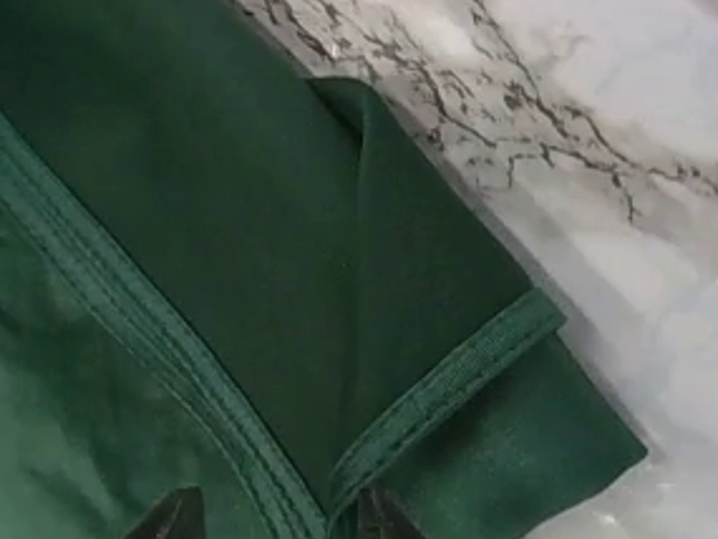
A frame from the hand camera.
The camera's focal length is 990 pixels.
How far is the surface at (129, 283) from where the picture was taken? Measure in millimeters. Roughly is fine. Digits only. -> 220
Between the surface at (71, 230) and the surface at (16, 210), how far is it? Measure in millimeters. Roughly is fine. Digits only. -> 16
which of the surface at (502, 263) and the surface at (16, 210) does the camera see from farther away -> surface at (16, 210)
